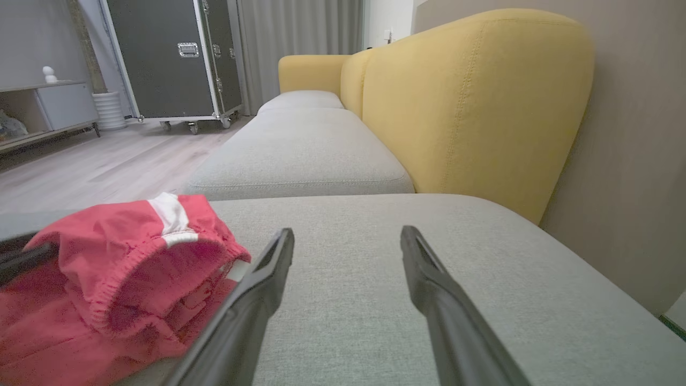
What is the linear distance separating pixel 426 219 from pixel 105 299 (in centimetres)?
34.4

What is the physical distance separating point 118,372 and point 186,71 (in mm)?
2699

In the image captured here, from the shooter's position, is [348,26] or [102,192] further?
[348,26]

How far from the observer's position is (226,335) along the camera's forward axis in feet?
0.219

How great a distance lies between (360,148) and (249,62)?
3154 millimetres

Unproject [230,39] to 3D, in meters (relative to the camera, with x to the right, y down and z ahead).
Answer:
(-1.214, -1.878, 2.790)

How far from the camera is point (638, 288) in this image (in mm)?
475

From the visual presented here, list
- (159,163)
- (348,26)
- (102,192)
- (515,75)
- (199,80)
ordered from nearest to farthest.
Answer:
(515,75) < (102,192) < (159,163) < (199,80) < (348,26)

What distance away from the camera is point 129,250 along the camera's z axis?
168mm

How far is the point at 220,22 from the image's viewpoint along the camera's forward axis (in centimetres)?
246.5

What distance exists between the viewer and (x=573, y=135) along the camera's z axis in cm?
55.4

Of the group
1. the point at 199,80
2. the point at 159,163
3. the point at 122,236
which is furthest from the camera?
the point at 199,80

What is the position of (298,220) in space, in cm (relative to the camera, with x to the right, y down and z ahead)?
(-6.0, 0.8, 36.0)

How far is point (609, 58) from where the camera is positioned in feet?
1.628

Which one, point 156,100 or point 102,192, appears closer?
point 102,192

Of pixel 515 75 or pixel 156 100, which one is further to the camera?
pixel 156 100

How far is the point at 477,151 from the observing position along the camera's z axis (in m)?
0.553

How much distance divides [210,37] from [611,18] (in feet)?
8.747

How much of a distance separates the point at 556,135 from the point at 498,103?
164mm

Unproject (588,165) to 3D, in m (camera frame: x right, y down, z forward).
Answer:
(0.534, -0.106, 0.556)

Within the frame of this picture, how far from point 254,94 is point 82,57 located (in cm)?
173.5

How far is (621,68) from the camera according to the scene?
1.559 ft

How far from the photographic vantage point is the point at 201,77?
7.336ft
